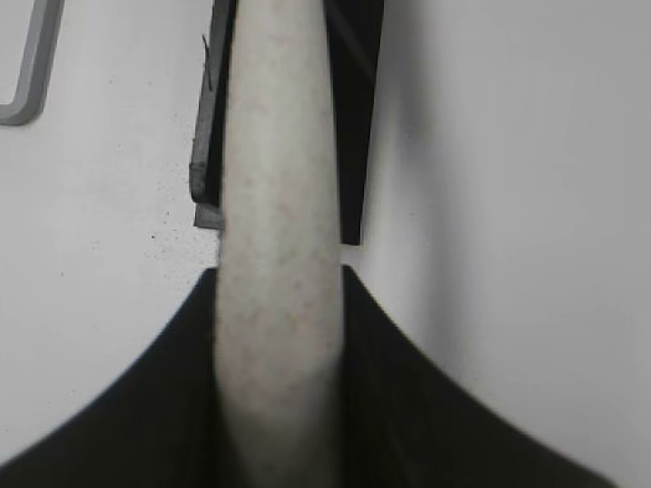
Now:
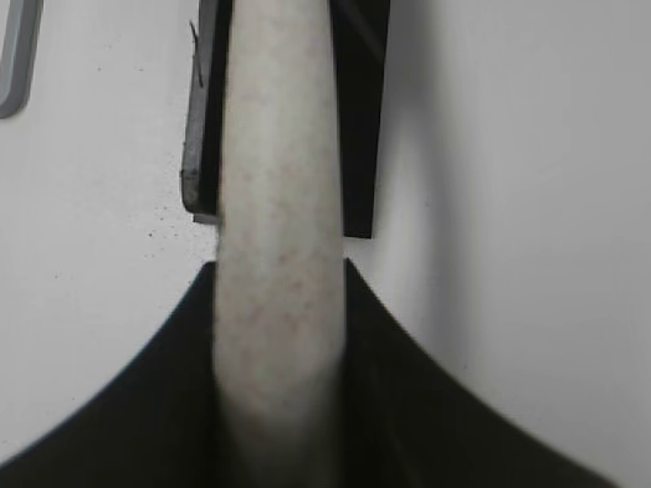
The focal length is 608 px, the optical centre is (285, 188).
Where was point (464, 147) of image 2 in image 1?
[449, 160]
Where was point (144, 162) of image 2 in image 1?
[150, 168]
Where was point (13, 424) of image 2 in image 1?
[13, 417]
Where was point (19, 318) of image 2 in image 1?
[24, 314]
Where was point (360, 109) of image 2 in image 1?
[354, 123]
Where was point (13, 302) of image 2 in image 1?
[18, 298]
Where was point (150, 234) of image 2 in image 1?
[153, 235]
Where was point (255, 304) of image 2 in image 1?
moved
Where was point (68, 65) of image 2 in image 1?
[82, 77]
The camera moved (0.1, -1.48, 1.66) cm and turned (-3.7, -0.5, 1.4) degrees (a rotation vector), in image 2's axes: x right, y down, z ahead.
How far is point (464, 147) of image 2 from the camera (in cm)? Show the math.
In image 1: (449, 160)
Lens distortion: small
Corrected for the turn = (449, 160) rotated by (3.7, 0.5, -1.4) degrees = (454, 116)
Shift in y = 116 - 147 = -31 px
Pixels from centre = 116 - 188 = -72 px
Depth = (focal length × move down - pixels from centre × move ahead) / shift = (608 × (-1.48) - (-72) × 1.66) / (-31) = (-899.84 - (-119.52)) / (-31) = -780.32 / (-31) = 25.2 cm
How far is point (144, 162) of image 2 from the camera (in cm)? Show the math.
In image 1: (150, 168)
Lens distortion: small
Corrected for the turn = (150, 168) rotated by (3.7, 0.5, -1.4) degrees = (154, 132)
Shift in y = 132 - 162 = -30 px
Pixels from centre = 132 - 188 = -56 px
Depth = (focal length × move down - pixels from centre × move ahead) / shift = (608 × (-1.48) - (-56) × 1.66) / (-30) = (-899.84 - (-92.96)) / (-30) = -806.88 / (-30) = 26.9 cm
